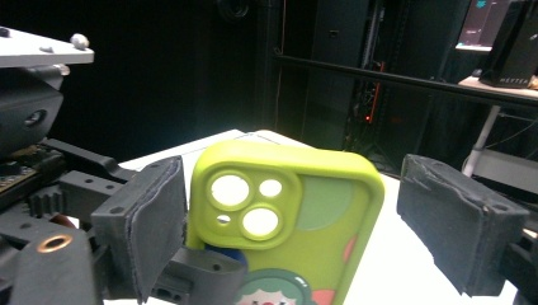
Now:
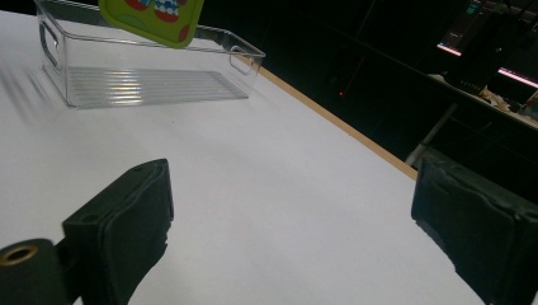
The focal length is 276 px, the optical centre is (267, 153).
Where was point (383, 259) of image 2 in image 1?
out of view
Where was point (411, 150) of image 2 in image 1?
[465, 158]
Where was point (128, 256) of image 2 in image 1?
on the gripper
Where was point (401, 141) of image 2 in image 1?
[450, 152]
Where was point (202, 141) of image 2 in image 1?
hidden
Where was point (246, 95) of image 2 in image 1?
hidden
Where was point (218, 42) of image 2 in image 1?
hidden
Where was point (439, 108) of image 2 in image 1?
[482, 108]
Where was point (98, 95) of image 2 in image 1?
hidden
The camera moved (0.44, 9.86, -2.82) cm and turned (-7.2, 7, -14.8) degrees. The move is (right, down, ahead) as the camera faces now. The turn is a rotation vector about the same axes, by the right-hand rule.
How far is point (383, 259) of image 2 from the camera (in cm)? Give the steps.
Same point in image 1: out of view, so can't triangulate
Estimated depth: about 25.5 cm
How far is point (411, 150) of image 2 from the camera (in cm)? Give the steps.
Same point in image 1: (465, 158)
Lens distortion: small
Corrected for the turn = (465, 158) rotated by (7.2, -7, 14.8) degrees = (414, 167)
Disparity in y = 167 - 150 = 17 px
Pixels from centre = 167 - 153 = 14 px
Depth = (focal length * move down - pixels from centre * move ahead) / disparity = (276 * 9.86 - 14 * (-2.82)) / 17 = (2721.36 - (-39.48)) / 17 = 2760.84 / 17 = 162.4 cm
